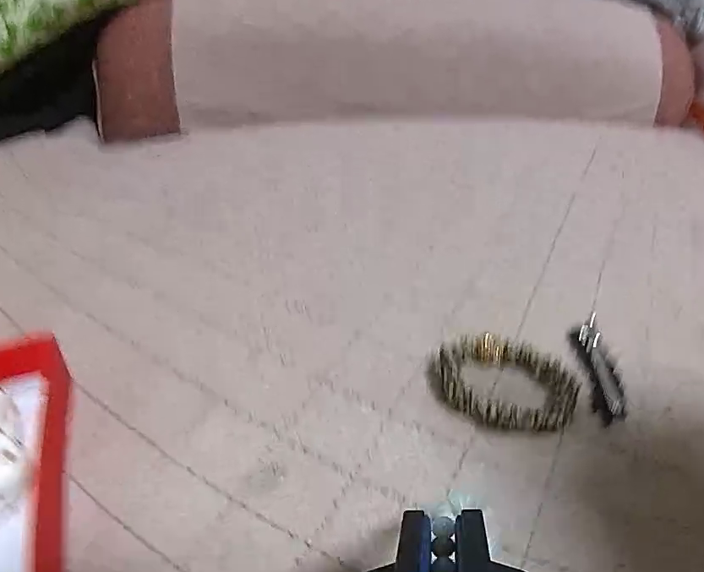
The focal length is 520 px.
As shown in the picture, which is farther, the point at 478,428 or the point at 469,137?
the point at 469,137

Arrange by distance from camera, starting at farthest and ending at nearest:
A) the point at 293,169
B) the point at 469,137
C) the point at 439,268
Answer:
the point at 469,137, the point at 293,169, the point at 439,268

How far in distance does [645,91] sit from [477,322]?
0.57 m

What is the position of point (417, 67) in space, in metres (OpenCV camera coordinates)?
(0.065, -0.255, 0.559)

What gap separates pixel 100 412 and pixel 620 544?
0.22 metres

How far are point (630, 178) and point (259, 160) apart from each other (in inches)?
13.34

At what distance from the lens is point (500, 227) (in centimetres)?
34.1

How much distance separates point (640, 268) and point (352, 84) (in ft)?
1.24

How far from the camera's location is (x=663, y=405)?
0.21 metres

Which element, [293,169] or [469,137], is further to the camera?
[469,137]

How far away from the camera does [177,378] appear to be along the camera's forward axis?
0.22 metres

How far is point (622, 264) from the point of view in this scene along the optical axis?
31.0cm

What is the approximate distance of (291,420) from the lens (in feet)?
0.67

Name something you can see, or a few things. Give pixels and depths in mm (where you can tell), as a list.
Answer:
- pink bolster (390, 56): 549 mm
- pale green bead bracelet (444, 570)
- black hair clip (597, 376): 224 mm
- gold-brown scrunchie (505, 384): 222 mm
- red-rimmed tray (54, 468): 164 mm

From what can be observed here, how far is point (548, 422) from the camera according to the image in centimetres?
19.8

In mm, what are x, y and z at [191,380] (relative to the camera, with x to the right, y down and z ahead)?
(-73, 39, 223)

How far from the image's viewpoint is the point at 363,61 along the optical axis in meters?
0.55

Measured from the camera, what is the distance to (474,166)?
42.9 centimetres
